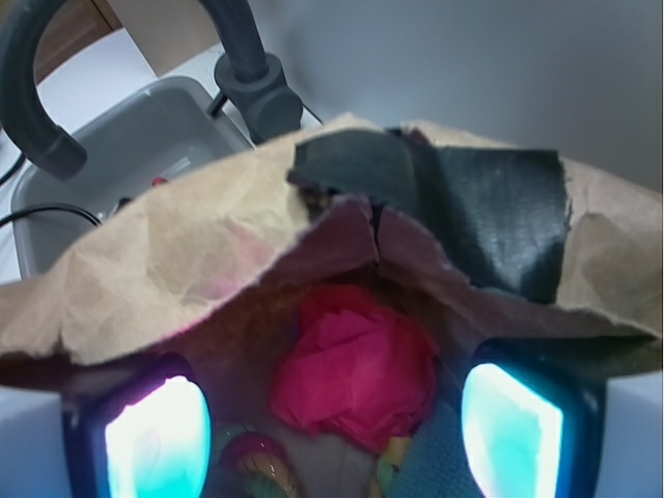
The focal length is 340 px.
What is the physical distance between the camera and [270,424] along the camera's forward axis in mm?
145

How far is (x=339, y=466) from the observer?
0.446ft

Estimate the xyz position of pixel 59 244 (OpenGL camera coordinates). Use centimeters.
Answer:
(-22.5, 0.8, -28.8)

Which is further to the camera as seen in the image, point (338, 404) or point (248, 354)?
point (248, 354)

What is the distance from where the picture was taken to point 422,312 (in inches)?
5.69

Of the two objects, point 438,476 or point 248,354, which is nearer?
point 438,476

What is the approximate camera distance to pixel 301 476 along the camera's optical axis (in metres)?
0.136

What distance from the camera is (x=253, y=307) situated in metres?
0.156

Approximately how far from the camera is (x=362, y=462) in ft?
0.438

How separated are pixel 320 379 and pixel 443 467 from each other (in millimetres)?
53

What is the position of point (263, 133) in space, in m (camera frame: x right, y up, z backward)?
(-0.034, 0.077, -0.218)

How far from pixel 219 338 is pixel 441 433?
0.327 feet

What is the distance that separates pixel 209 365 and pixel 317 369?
0.067 metres

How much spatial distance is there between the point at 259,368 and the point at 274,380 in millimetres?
38

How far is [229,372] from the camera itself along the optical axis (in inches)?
6.14

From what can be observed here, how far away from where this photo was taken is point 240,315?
0.156 m

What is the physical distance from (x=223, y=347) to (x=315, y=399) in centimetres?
6.2

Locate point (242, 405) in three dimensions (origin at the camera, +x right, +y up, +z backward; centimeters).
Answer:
(-3.3, -6.7, -15.0)

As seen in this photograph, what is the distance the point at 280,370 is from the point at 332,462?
51 millimetres

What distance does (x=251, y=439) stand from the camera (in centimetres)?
13.5
